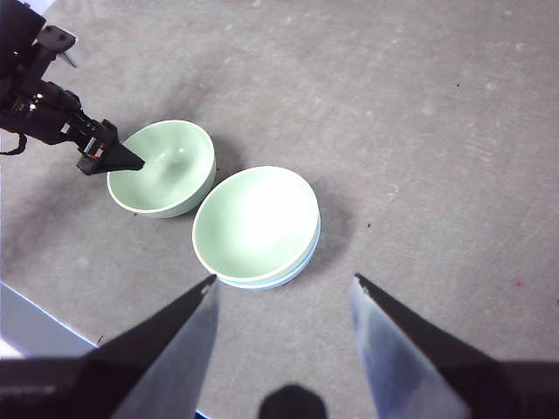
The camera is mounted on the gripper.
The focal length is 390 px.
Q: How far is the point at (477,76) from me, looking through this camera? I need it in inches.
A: 20.6
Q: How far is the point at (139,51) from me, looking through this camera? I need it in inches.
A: 26.8
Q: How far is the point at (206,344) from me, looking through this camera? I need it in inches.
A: 4.4
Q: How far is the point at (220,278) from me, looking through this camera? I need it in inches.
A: 15.7
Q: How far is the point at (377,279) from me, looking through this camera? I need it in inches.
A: 16.6
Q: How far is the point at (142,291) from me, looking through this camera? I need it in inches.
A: 18.3
